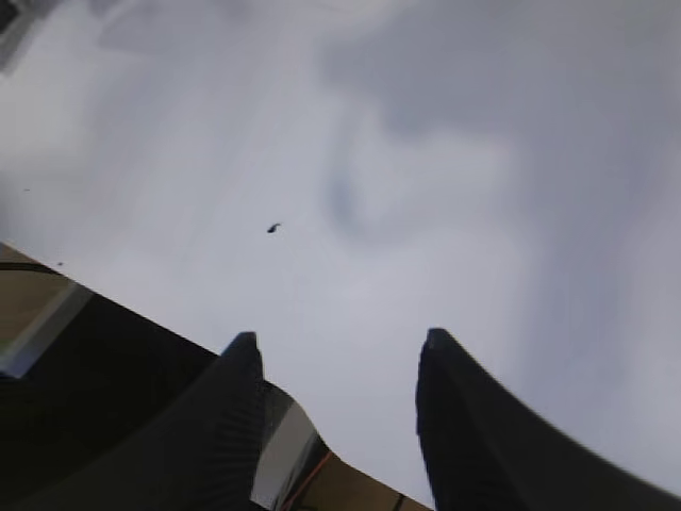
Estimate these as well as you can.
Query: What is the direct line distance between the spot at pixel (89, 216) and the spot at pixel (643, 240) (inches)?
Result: 12.3 inches.
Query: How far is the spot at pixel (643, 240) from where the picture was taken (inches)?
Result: 10.7 inches.
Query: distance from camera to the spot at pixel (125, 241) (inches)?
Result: 12.5 inches.
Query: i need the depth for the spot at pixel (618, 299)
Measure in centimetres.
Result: 28.0 centimetres.
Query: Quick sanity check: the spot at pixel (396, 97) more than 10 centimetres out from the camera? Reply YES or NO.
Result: YES.
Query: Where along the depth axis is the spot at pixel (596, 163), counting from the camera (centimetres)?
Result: 26.8 centimetres.
